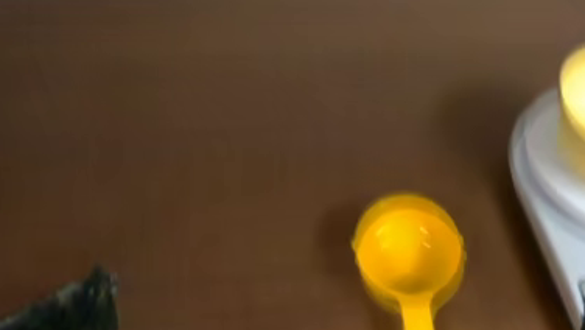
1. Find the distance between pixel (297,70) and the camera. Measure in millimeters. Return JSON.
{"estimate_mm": 462}
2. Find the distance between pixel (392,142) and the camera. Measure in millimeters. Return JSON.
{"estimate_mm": 402}
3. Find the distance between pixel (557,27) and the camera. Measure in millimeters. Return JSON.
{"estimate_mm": 486}
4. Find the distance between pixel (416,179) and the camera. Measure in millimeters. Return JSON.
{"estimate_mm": 376}
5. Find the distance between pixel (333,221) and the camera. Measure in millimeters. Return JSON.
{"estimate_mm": 359}
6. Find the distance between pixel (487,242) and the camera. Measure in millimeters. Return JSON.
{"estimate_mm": 338}
